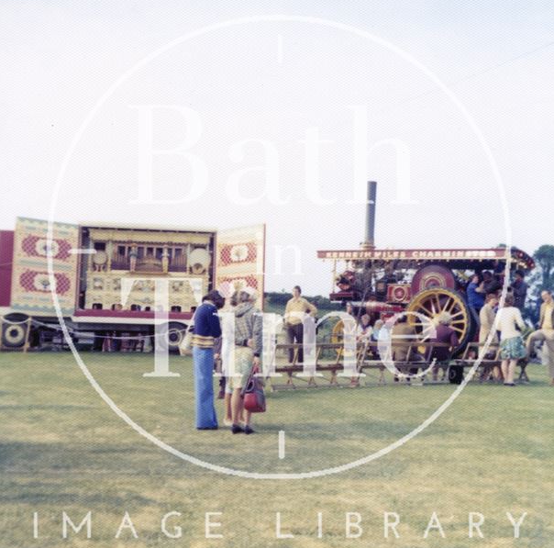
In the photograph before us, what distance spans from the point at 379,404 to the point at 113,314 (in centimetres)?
1036

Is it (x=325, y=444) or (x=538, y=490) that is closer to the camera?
(x=538, y=490)

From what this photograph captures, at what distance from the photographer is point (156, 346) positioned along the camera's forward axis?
18298mm

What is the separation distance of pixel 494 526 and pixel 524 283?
12.4 meters

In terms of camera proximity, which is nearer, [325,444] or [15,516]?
[15,516]

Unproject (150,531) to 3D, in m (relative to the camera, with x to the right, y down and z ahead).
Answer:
(-0.69, 1.41, 4.06)

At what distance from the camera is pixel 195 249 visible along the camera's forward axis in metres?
19.5

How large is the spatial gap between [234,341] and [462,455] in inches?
99.2

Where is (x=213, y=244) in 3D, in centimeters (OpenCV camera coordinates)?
(-167, -77, 1942)

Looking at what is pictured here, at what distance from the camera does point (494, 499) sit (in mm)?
4852

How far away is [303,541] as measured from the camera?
3.96 meters

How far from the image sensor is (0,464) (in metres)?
5.55

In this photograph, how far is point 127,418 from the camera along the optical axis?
7.87 m

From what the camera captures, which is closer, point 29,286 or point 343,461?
point 343,461

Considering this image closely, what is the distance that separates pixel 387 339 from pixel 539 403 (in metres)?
3.62

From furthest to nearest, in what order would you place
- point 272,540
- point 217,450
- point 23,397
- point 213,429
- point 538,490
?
1. point 23,397
2. point 213,429
3. point 217,450
4. point 538,490
5. point 272,540

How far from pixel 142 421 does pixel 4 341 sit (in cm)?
1169

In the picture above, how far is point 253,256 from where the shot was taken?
17.1 meters

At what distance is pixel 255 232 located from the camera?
1717 cm

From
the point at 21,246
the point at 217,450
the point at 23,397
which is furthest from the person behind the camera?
the point at 21,246

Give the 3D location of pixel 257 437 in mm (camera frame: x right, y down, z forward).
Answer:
(-188, 1556, 7077)

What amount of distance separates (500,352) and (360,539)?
9.35 m

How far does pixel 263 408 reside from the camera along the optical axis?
24.3 feet
